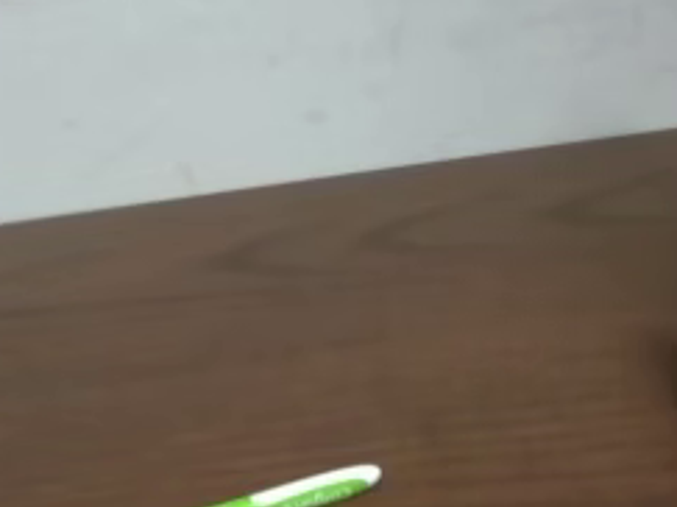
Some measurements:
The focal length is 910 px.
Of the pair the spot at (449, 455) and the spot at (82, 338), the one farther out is the spot at (82, 338).
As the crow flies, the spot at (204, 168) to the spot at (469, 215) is 18.4 cm.
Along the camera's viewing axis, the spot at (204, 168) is 61.7 cm out.
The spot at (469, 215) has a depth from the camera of 54.5 cm.
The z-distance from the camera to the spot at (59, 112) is 59.5 cm.
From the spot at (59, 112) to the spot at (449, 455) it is 36.1 cm.
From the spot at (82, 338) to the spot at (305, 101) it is 21.4 cm.
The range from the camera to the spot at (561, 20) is 58.3 cm.
